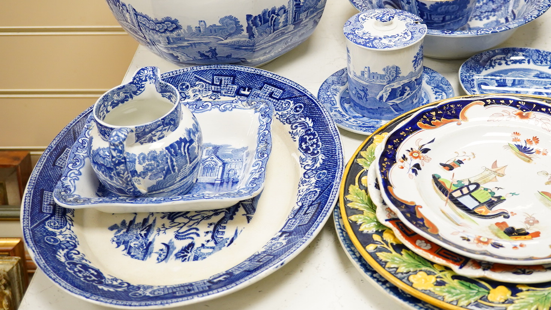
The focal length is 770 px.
What is the distance between the camera and the blue and white serving dish at column 191, row 235? ~27.9 in
